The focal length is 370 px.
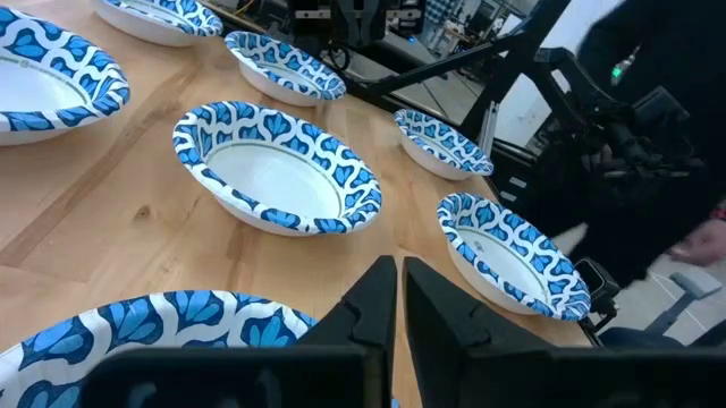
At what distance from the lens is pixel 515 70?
0.78 metres

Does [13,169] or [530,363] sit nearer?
[530,363]

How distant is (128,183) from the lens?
254 mm

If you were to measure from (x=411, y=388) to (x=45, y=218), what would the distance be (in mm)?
249

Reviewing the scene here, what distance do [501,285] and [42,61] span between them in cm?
46.3

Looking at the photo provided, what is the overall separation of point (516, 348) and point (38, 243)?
249 mm

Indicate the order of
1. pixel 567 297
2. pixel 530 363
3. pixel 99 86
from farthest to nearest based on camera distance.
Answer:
pixel 567 297 > pixel 99 86 > pixel 530 363

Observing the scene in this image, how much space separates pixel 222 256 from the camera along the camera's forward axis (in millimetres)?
250

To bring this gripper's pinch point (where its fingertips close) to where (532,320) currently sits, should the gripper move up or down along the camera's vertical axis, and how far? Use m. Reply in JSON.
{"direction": "down", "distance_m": 0.097}

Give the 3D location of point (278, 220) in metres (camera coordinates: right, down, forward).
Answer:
(-0.062, 0.009, 0.260)

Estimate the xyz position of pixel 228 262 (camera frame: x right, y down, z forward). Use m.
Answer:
(-0.094, 0.037, 0.250)

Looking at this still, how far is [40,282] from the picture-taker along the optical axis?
7.35 inches

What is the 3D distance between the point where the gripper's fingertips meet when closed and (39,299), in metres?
0.19

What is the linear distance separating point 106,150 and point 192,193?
6.6 cm

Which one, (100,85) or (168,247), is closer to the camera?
(168,247)

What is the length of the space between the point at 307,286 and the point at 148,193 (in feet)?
0.43

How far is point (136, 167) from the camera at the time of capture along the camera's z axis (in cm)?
26.7

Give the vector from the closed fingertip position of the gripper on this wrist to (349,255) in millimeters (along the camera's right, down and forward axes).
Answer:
(-24, 22, 202)

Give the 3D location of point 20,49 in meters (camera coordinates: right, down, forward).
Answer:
(-0.304, -0.139, 0.321)

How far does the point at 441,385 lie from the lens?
0.224 ft

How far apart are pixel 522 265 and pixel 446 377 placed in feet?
1.53

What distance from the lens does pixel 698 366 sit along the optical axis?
0.03 m

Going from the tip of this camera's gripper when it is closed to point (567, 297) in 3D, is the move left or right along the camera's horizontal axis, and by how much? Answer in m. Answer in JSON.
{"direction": "right", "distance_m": 0.225}

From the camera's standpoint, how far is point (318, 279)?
0.28 metres

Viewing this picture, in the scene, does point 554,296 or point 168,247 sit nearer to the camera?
point 168,247

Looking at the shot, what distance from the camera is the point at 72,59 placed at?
1.083 ft

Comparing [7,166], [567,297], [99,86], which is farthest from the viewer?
[567,297]
